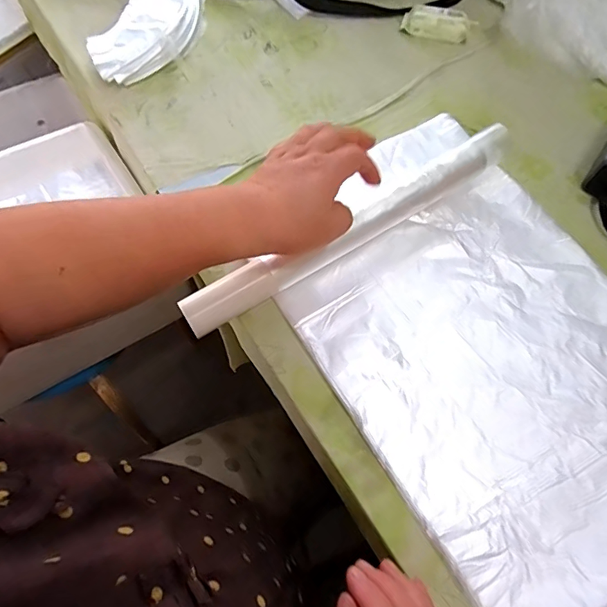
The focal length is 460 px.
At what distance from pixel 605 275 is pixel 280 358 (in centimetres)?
35.0

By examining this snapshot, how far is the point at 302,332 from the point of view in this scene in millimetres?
456

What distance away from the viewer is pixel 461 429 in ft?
1.374

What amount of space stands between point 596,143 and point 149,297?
0.564 m

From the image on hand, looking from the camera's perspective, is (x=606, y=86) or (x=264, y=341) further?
(x=606, y=86)

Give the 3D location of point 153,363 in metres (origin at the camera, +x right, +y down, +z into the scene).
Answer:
(-0.337, 0.134, 1.033)

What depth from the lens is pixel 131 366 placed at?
3.351 ft

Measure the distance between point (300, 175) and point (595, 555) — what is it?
0.388m

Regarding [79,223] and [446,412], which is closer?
[79,223]

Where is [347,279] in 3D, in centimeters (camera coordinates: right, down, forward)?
(4.6, -2.5, 48.0)

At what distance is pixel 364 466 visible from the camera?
406 mm

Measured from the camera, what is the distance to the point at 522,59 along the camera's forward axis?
626mm

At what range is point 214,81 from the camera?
626mm

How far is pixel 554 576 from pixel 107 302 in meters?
0.404

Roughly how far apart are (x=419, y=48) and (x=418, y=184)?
0.284 meters

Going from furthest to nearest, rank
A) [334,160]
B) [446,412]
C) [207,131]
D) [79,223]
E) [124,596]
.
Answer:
[207,131] → [446,412] → [334,160] → [79,223] → [124,596]

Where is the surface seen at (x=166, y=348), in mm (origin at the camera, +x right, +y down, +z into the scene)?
(-311, 102, 1044)

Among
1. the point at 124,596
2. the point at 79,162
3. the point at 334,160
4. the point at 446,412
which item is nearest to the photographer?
the point at 124,596

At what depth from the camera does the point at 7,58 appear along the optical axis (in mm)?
1238

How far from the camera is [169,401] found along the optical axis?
1.033 meters

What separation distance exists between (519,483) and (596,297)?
0.211 m

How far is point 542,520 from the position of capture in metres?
0.386
